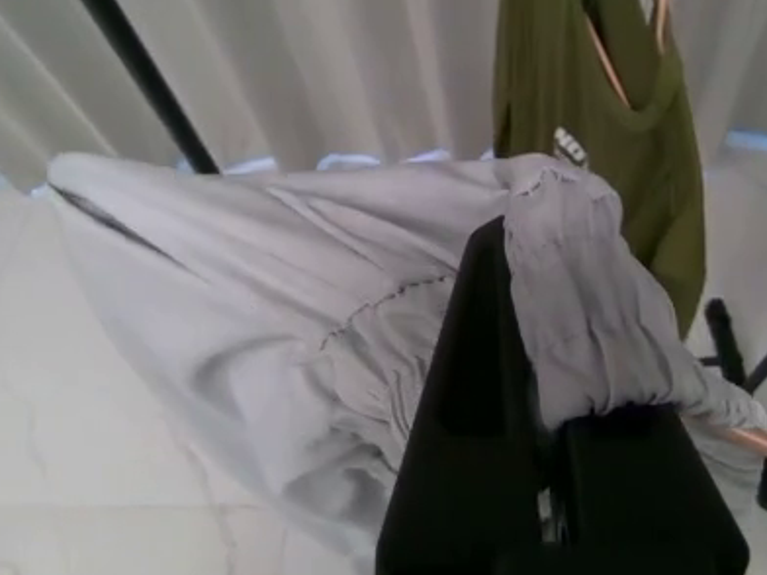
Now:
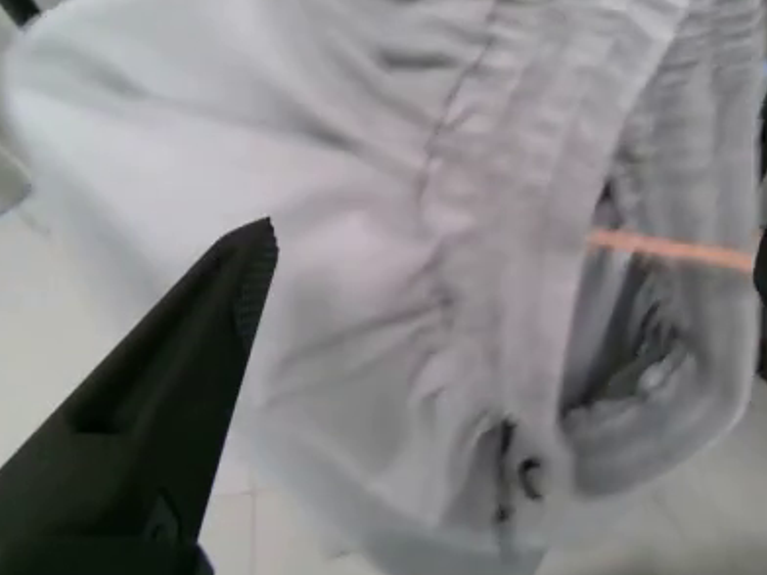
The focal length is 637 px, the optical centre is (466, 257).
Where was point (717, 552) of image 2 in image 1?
out of view
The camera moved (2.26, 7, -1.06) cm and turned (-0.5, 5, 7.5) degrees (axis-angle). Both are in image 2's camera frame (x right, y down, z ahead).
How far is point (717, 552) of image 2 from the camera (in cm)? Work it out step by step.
Same point in image 1: out of view, so can't triangulate
Depth ≈ 108.8 cm
